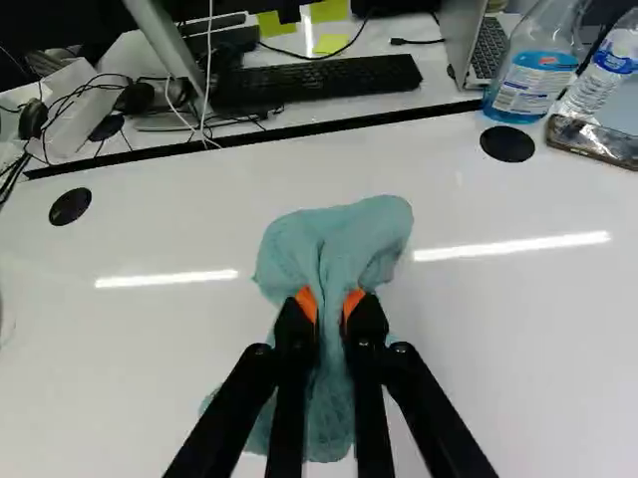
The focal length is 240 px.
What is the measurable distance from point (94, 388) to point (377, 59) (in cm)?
76.8

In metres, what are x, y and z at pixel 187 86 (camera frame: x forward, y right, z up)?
(0.461, -0.275, 0.319)

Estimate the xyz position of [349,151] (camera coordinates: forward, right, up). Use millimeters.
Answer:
(448, 40, 182)

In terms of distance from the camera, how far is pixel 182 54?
0.42 m

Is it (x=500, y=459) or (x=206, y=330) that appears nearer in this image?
(x=500, y=459)

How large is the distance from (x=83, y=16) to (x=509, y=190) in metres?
0.78

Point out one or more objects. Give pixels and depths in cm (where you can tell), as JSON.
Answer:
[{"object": "water bottle", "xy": [611, 67]}, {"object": "counter", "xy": [129, 368], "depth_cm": 31.1}, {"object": "spray bottle", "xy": [533, 74], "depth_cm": 36.1}]

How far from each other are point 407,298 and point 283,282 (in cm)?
21.6

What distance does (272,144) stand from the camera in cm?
47.6

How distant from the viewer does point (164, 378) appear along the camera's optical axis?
301 millimetres

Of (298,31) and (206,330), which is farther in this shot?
(298,31)

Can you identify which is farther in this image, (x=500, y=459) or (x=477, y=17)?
(x=477, y=17)

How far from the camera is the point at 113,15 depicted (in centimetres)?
38.9

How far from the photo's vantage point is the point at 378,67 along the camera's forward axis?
1.664ft

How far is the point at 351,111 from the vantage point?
0.49 metres

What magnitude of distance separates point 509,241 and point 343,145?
320 millimetres

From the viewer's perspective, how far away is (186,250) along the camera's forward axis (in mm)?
384

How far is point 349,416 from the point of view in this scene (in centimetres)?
12.4
